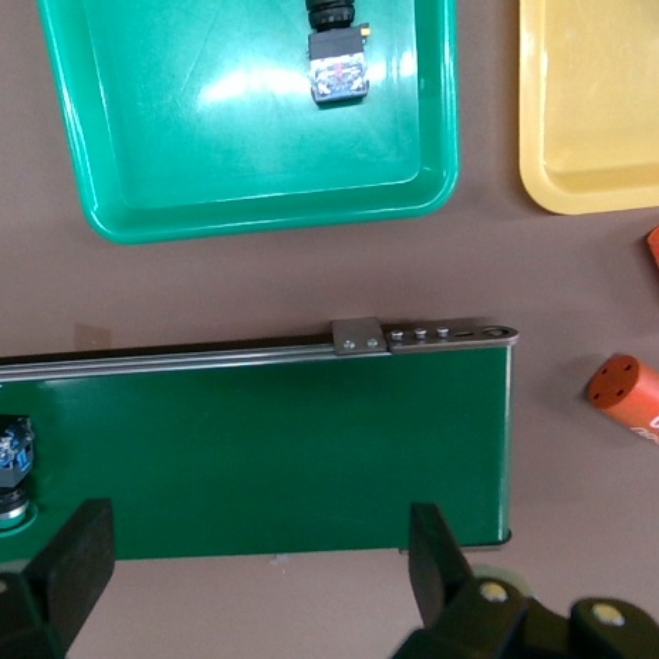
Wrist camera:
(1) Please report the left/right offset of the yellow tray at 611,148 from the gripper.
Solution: right 21.9 cm
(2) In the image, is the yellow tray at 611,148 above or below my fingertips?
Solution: above
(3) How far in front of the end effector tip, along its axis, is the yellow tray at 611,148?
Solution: approx. 21.6 cm
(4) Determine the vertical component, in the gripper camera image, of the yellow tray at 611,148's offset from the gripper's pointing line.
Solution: up 15.0 cm
